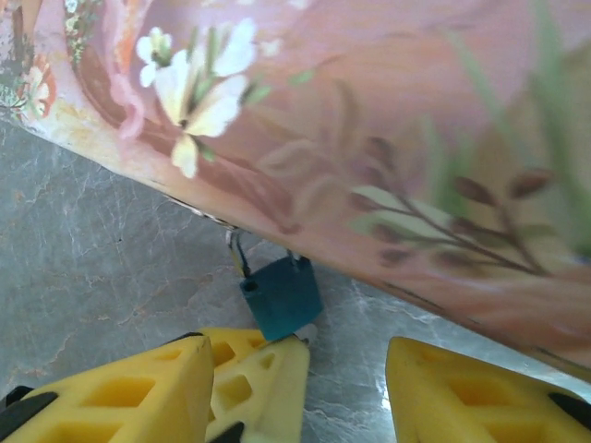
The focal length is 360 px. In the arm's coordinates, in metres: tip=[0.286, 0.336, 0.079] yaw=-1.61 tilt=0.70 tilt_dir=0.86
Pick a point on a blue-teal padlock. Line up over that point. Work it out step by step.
Blue-teal padlock: pixel (282, 294)
Where the gripper would land: (384, 301)
Gap right in the picture ≈ -0.020 m
Gap up in the picture ≈ 0.008 m
Picture right, in the arm's axes = (cos(yaw), sin(yaw)) = (cos(-1.61), sin(-1.61)) = (-0.039, -0.999)
Picture up, in the arm's axes = (-sin(yaw), cos(yaw)) = (0.999, -0.039)
Move = gap right * picture right + gap up * picture up = -0.020 * (-0.039, -0.999) + 0.008 * (0.999, -0.039) = (0.009, 0.020) m
Target = tip + move = (0.286, 0.336) + (0.009, 0.020) = (0.295, 0.356) m
Distance to move = sqrt(0.009^2 + 0.020^2) = 0.022 m
Lined up before moving (within 0.02 m)? 0.022 >= 0.02, so no
